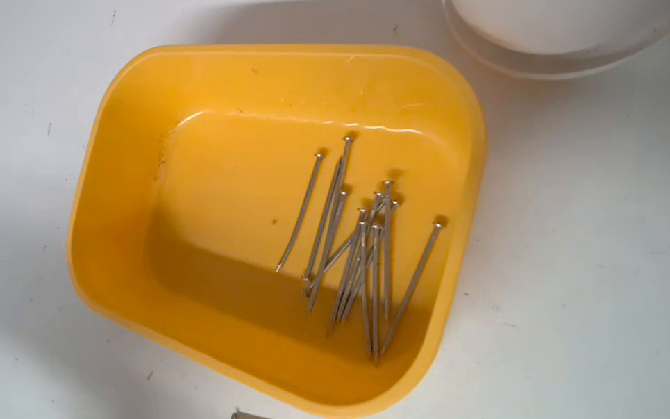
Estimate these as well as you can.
Compare the depth of pixel (591,338) and pixel (46,31); which is closer to the camera? Answer in a sentence.
That's pixel (591,338).
What distance separates pixel (533,137) from pixel (46,31)? (in cm) Tell me briefly.
Roughly 44.8cm.
So how far away from us is pixel (65,367) in this picture? (in cm) Tell me briefly.
Around 34.8cm.
How far does pixel (266,98) lie from the point of view of this shot? (in cm) Answer in a sentence.
It's roughly 30.7cm from the lens.
Using depth, how far is pixel (479,288) from pixel (65,367)? (in cm) Tell me briefly.
About 32.1cm, straight-line.
